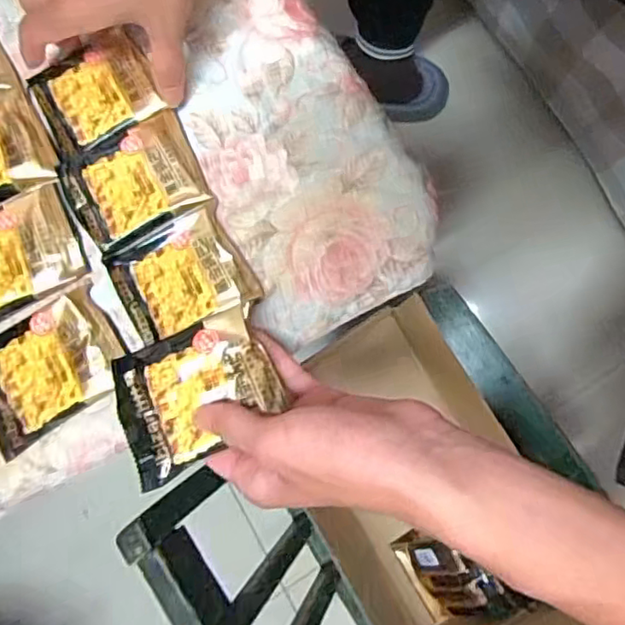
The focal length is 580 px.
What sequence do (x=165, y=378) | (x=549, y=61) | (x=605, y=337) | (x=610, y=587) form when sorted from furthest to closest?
(x=605, y=337) > (x=549, y=61) > (x=165, y=378) > (x=610, y=587)

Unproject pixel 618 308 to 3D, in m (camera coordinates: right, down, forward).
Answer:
(0.445, -0.009, 0.808)

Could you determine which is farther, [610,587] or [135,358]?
[135,358]

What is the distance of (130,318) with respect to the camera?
0.415 meters

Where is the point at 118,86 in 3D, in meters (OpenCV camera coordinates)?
(-0.138, -0.165, 0.414)

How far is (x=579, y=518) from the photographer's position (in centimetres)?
26.1

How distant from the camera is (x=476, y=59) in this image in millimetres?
824

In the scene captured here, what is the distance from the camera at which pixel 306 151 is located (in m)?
0.403

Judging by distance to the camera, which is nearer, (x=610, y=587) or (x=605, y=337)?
(x=610, y=587)

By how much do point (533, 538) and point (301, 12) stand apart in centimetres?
37.0

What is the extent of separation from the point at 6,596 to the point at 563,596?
84.3 cm

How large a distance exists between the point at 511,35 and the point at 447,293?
34.9 centimetres

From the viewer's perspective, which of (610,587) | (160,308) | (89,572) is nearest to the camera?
(610,587)

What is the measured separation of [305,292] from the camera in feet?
1.303

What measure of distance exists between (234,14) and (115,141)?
0.424ft

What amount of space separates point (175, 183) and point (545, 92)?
550 mm

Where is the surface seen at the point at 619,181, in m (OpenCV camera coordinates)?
(0.387, -0.165, 0.672)

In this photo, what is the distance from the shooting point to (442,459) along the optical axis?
0.284 metres

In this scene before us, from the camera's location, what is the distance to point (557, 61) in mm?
616

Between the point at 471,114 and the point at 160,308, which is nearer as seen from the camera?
the point at 160,308

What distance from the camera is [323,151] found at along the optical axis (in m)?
0.401

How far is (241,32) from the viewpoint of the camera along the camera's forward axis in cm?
41.5

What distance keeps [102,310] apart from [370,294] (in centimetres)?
18.1
